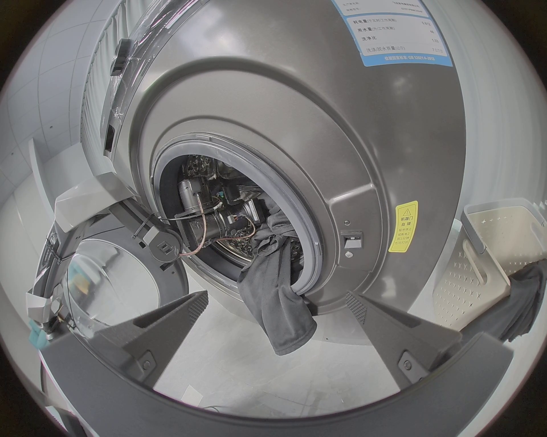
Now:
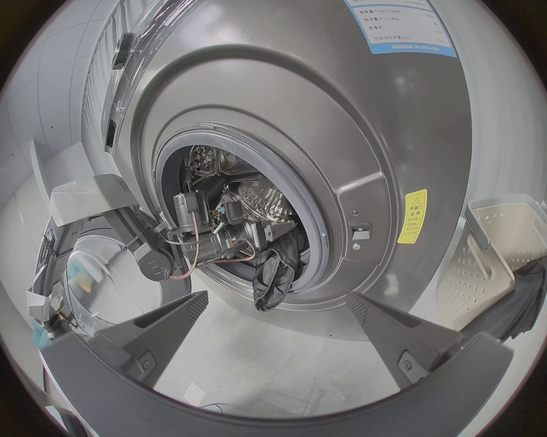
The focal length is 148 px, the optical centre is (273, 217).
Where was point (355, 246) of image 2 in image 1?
[347, 254]
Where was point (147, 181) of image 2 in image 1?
[145, 186]
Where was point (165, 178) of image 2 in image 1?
[163, 185]
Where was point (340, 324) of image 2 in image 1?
[336, 328]
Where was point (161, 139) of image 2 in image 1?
[158, 147]
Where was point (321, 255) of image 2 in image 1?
[314, 262]
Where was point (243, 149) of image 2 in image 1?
[238, 160]
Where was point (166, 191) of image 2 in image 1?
[164, 197]
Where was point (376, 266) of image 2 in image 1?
[368, 273]
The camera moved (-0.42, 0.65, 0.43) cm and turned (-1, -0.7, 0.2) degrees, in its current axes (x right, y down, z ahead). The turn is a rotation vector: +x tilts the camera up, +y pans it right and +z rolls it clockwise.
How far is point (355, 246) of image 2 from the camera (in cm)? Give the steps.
In image 1: (347, 254)
Lens distortion: too large to triangulate
Depth by eye ~ 14.4 cm
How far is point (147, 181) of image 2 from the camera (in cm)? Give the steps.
In image 1: (145, 186)
Lens distortion: too large to triangulate
Depth by eye ~ 23.9 cm
